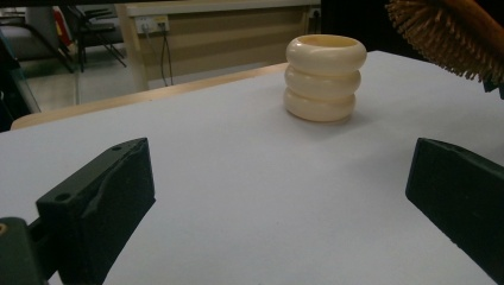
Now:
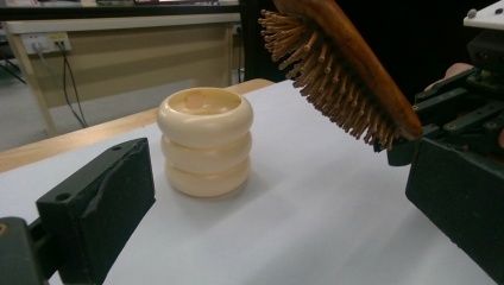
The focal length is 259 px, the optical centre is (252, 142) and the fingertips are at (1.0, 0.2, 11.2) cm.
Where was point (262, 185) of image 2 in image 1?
[363, 120]
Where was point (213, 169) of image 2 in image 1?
[327, 96]
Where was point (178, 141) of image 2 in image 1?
[302, 69]
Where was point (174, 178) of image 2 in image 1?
[291, 103]
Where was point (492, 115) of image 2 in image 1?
out of view
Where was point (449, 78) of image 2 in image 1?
out of view
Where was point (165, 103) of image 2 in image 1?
[293, 41]
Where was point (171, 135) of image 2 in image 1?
[297, 65]
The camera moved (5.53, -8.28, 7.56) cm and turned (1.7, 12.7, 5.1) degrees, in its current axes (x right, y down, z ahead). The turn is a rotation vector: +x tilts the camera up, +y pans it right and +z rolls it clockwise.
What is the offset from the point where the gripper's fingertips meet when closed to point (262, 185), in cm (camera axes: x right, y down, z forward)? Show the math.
Same point in image 1: (363, 120)
Lens distortion: small
Corrected for the turn = (363, 120) rotated by (-1.7, -12.7, -5.1) degrees = (298, 122)
Parallax in y = 122 - 185 = -63 px
Pixels from centre = 122 - 142 = -20 px
Depth = (focal length * move down - pixels from centre * move ahead) / parallax = (259 * (-8.28) - (-20) * 7.56) / (-63) = (-2144.52 - (-151.2)) / (-63) = -1993.32 / (-63) = 31.6 cm
Right of the camera = (x - centre x) * depth / focal length = (262 - 252) * 31.6 / 259 = 1.2 cm
Down from the camera = (y - centre y) * depth / focal length = (185 - 142) * 31.6 / 259 = 5.2 cm
From the fingertips = (right, down, depth) - fingertips = (1.2, 5.2, 31.6) - (1.0, 0.2, 11.2) = (0.2, 5.0, 20.4) cm
If I closed now, would that point be between the fingertips? no
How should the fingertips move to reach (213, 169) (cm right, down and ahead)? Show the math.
Same point in image 1: (327, 96)
Lens distortion: small
Corrected for the turn = (327, 96) rotated by (-1.7, -12.7, -5.1) degrees = (264, 102)
Parallax in y = 102 - 169 = -67 px
Pixels from centre = 102 - 142 = -40 px
Depth = (focal length * move down - pixels from centre * move ahead) / parallax = (259 * (-8.28) - (-40) * 7.56) / (-67) = (-2144.52 - (-302.4)) / (-67) = -1842.12 / (-67) = 27.5 cm
Right of the camera = (x - centre x) * depth / focal length = (213 - 252) * 27.5 / 259 = -4.1 cm
Down from the camera = (y - centre y) * depth / focal length = (169 - 142) * 27.5 / 259 = 2.9 cm
From the fingertips = (right, down, depth) - fingertips = (-4.1, 2.9, 27.5) - (1.0, 0.2, 11.2) = (-5.1, 2.7, 16.3) cm
If I closed now, would that point be between the fingertips? no
